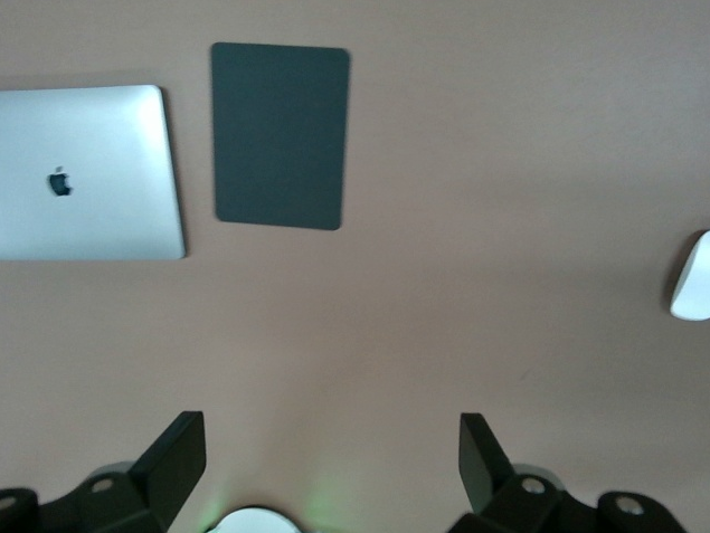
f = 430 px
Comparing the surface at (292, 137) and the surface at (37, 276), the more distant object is the surface at (37, 276).
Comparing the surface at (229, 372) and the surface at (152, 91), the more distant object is the surface at (229, 372).
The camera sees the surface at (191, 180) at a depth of 547 mm.
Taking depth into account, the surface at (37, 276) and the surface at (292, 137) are 415 mm apart.
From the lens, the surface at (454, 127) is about 501 mm away.
